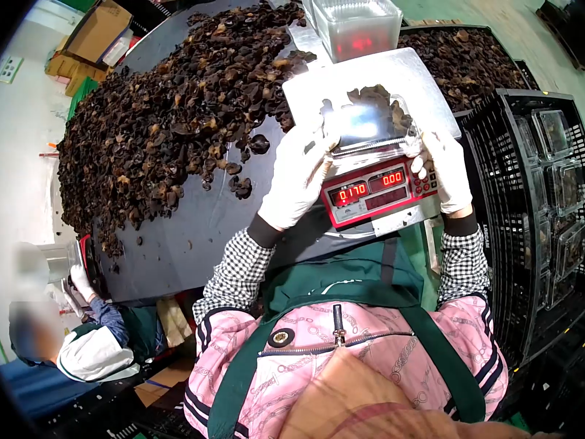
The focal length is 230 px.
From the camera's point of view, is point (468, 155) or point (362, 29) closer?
point (362, 29)

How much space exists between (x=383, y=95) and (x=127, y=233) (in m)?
0.86

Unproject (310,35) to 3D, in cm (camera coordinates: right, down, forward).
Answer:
(4.2, -50.5, 46.1)

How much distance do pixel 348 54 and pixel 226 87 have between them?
311 mm

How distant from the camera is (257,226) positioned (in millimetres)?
361

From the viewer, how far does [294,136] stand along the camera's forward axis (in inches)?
12.37

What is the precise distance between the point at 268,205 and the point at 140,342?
88.2cm

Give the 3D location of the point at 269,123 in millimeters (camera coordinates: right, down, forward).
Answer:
(-56, -228, 502)

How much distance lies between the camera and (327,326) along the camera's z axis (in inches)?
9.42

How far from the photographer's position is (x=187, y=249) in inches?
22.41

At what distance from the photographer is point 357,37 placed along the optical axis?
0.37 meters

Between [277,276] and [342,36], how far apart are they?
0.57m

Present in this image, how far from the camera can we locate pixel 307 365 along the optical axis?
0.582ft

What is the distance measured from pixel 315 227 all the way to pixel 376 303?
243 mm

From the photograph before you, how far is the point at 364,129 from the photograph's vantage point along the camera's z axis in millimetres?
300

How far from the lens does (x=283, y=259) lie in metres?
0.51

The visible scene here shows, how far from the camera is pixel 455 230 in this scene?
28.4 centimetres

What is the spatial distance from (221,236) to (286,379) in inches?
16.90

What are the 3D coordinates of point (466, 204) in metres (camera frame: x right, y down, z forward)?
(0.249, -0.020, 0.252)
